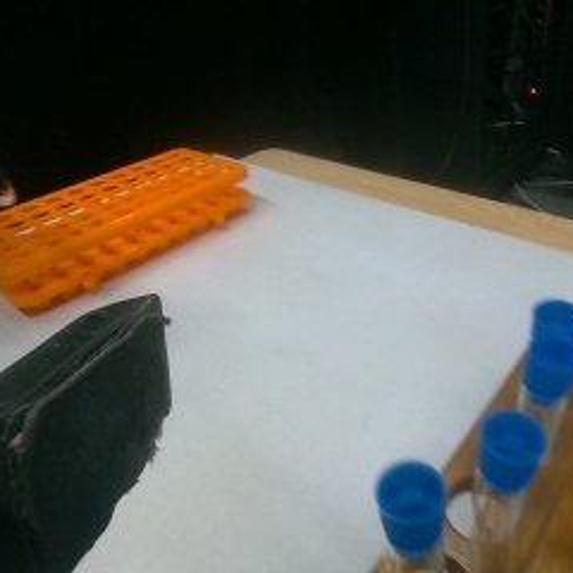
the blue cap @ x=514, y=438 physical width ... 15 millimeters.
